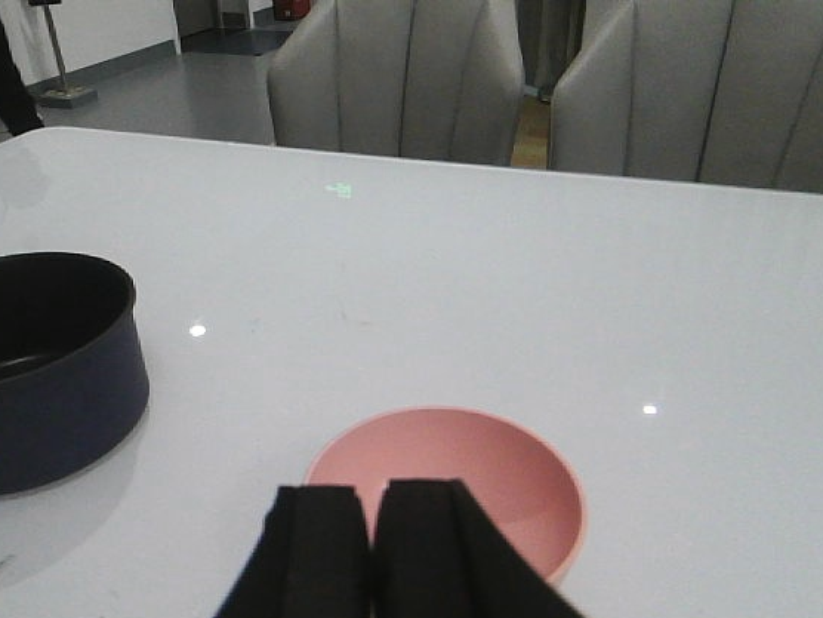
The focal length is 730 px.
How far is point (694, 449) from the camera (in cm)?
45.2
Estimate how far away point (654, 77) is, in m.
1.168
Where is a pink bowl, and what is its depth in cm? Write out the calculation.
Position in the image: (521, 482)
Opposite edges: (327, 446), (586, 516)
Size in the image = sqrt((586 - 327)^2 + (516 - 446)^2) = 268 px
True size: about 13.1 cm
Distance = focal length * true size / size in the image = 730 * 13.1 / 268 = 35.7 cm
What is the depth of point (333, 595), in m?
0.083
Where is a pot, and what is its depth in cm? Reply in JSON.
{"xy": [18, 378], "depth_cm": 39.4}
